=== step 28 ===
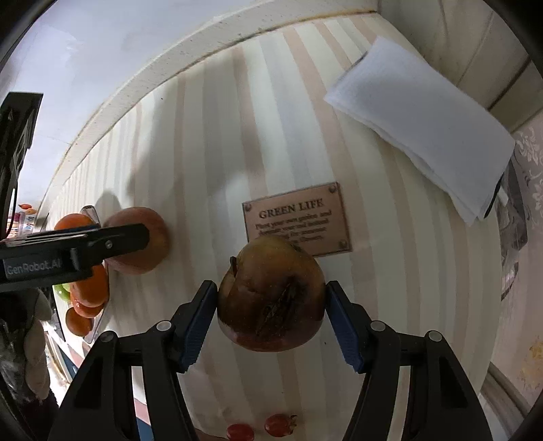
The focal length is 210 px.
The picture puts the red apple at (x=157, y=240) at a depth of 6.3 inches.
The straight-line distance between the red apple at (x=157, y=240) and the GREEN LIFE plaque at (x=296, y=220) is 4.5 inches.
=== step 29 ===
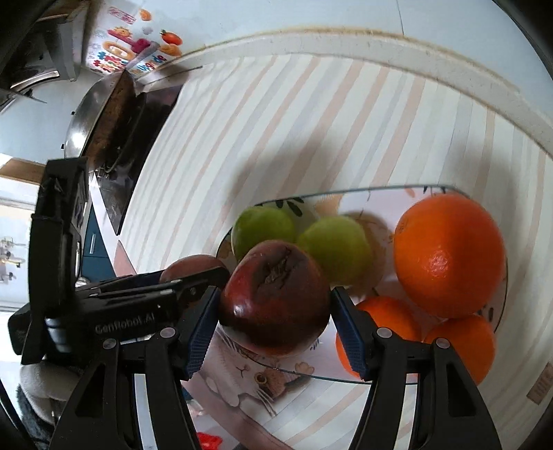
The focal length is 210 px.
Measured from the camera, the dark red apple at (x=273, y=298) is 3.3 inches away.
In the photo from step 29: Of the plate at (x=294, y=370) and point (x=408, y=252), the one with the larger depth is the plate at (x=294, y=370).
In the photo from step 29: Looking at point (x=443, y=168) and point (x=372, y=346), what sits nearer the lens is point (x=372, y=346).
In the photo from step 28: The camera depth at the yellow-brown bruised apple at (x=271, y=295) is 3.4 inches.
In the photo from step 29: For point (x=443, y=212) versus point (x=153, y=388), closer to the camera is point (x=153, y=388).
